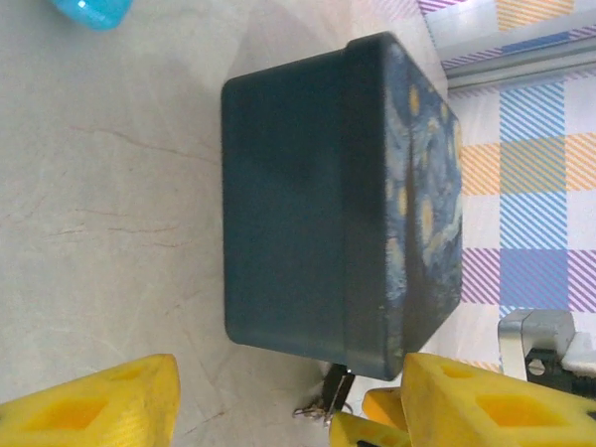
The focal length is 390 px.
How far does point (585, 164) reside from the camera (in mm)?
585

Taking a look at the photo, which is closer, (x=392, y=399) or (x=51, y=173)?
(x=51, y=173)

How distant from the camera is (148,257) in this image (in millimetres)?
139

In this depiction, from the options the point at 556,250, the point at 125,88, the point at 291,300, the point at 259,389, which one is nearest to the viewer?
the point at 125,88

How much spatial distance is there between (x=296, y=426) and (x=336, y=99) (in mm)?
184

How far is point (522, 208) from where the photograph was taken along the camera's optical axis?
615mm

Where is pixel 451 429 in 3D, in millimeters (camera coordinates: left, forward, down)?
(-27, 68, 36)

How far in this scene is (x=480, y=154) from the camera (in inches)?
26.03

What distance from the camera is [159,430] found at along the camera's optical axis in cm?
7.9

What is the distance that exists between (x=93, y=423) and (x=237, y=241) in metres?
0.111

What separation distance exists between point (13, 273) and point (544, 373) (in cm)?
18.5

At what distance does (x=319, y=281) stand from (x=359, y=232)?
24 mm

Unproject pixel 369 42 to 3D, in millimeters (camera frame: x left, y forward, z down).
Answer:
(-26, 142, -65)

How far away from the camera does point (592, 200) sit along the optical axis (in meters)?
0.572

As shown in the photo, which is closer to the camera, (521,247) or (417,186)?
(417,186)

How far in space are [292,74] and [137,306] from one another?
106mm

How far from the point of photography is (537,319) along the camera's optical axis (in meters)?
0.165

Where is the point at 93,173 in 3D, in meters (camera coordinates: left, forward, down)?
(0.065, 0.122, -0.016)

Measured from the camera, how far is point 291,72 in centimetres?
15.7

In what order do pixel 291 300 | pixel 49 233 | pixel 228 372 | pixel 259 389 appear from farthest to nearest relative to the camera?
pixel 259 389 > pixel 228 372 > pixel 291 300 > pixel 49 233

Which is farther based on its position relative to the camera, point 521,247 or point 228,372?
point 521,247

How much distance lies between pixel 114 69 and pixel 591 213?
25.87 inches

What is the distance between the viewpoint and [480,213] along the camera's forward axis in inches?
25.35
